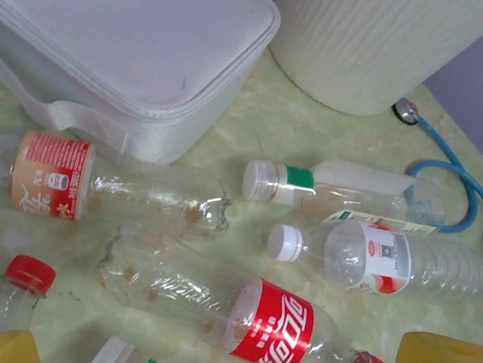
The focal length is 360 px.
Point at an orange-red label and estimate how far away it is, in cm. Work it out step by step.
Position in the image: (53, 163)
Endpoints: (44, 213), (59, 137)
Apparent size = sqrt((59 - 44)**2 + (213 - 137)**2) = 77 px
True size ~ 5.7 cm
Distance from the camera = focal length * true size / apparent size = 360 * 5.7 / 77 = 26.6 cm
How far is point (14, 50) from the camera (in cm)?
27.5
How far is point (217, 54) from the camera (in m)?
0.309
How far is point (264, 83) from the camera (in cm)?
45.3
